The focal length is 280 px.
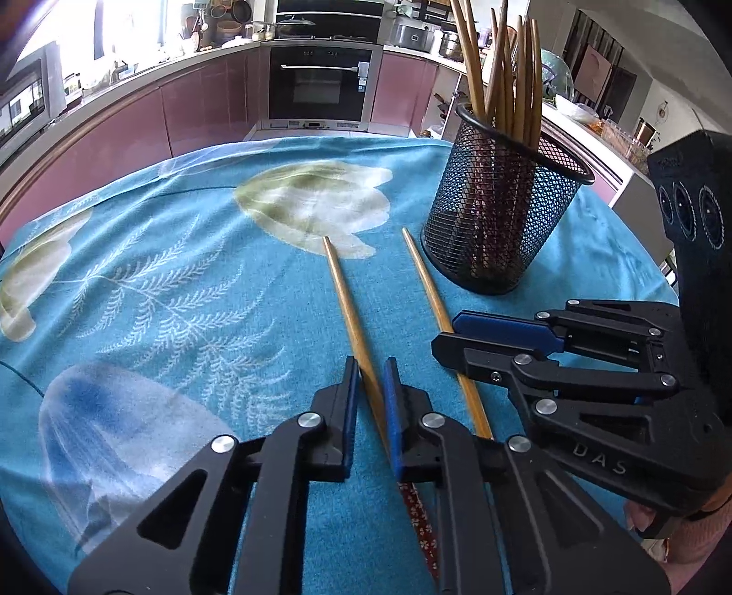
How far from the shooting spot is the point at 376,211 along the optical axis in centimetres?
20.5

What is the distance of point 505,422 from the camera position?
0.399 feet

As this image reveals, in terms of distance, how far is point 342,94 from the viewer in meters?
1.771

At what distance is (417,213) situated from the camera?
211 mm

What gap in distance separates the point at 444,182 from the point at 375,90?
7.243ft

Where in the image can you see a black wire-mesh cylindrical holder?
(499,215)

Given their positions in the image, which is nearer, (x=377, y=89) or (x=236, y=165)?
(x=236, y=165)

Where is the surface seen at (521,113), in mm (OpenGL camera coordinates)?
(101, 120, -137)

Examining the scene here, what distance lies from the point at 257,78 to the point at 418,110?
4.190 ft

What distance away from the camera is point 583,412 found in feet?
0.201

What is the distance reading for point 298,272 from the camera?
16.0cm

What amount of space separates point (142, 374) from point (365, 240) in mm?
158

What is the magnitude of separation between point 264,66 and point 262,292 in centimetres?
224.4

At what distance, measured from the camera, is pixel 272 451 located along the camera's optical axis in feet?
0.209

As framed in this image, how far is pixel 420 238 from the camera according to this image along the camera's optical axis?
0.638 ft

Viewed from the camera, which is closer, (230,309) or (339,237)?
(230,309)

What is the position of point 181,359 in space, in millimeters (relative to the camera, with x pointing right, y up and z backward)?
(-92, -31, -114)

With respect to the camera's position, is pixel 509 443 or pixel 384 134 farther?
pixel 384 134
